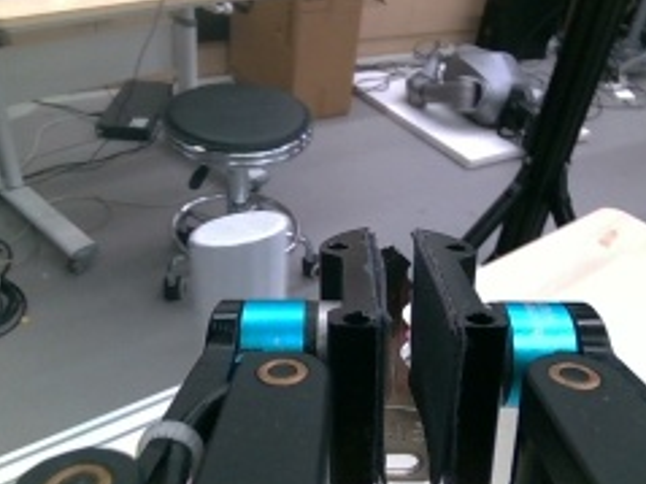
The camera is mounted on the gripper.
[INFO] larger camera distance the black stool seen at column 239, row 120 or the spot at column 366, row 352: the black stool seen at column 239, row 120
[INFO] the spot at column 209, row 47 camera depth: 8.0 feet
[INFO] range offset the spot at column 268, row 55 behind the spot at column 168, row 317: 2.9 feet
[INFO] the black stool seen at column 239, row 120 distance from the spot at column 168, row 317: 1.6 feet
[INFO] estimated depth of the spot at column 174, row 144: 3.8 feet
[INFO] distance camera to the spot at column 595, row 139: 7.9 feet
